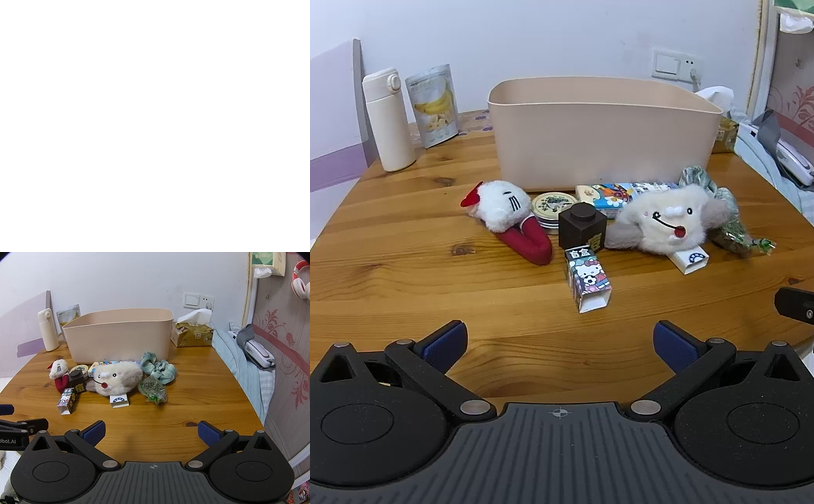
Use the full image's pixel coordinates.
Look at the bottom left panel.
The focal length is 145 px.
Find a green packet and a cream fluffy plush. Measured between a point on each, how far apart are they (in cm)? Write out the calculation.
Green packet: pixel (153, 390), depth: about 24.9 cm
Cream fluffy plush: pixel (116, 378), depth: about 24.7 cm
Difference across the image: about 6.8 cm
Depth difference = 24.9 - 24.7 = 0.2 cm
Total distance = sqrt(difference across the image^2 + depth difference^2) = sqrt(6.8^2 + 0.2^2) = 6.8 cm
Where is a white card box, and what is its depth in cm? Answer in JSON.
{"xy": [119, 401], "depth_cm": 25.1}
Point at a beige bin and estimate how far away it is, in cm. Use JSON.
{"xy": [120, 335], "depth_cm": 30.2}
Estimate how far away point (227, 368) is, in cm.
36.9
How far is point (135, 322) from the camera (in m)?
0.28
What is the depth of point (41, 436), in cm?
6.8
